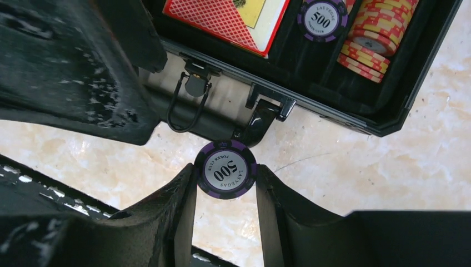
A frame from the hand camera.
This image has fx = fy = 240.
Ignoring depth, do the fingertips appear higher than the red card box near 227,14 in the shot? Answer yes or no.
No
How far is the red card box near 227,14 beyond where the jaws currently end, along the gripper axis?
Roughly 11.6 centimetres
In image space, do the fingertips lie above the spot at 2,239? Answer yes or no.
Yes
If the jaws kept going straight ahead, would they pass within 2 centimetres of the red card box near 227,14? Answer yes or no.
No
